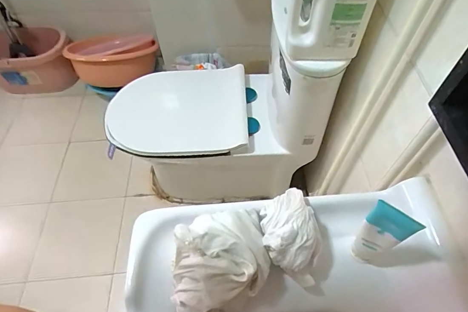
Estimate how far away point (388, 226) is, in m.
0.440
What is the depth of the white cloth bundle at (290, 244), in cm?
47.4
